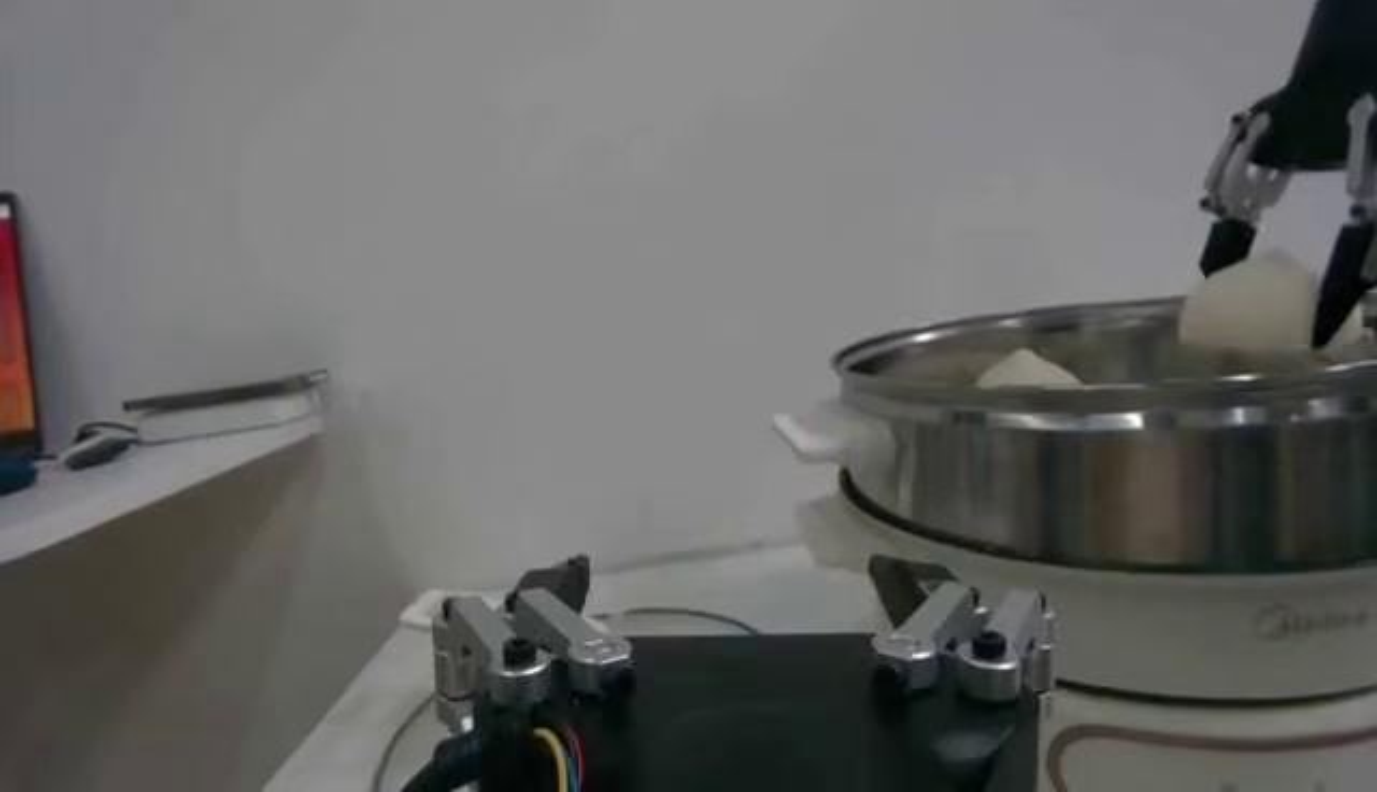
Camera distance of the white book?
618 millimeters
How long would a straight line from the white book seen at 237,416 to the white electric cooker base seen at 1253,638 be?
713 millimeters
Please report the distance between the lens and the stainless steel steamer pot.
251 millimeters
